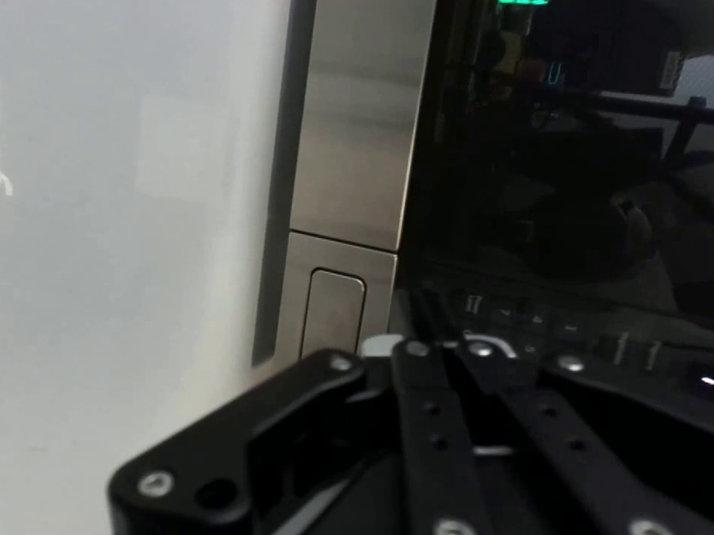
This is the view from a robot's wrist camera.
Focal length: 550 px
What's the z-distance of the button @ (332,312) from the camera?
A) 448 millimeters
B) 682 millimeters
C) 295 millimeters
C
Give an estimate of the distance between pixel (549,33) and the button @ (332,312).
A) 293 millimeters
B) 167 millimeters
B
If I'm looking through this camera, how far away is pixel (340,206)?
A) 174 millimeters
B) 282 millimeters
B
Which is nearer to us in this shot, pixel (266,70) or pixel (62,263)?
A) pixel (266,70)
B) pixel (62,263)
B
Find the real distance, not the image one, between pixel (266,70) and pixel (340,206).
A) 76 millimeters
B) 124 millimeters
A
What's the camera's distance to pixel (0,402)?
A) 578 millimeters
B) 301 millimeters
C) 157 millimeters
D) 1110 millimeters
C
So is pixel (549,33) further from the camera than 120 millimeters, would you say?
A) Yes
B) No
A
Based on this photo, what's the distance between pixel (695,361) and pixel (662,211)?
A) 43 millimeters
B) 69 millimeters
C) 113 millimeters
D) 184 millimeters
B
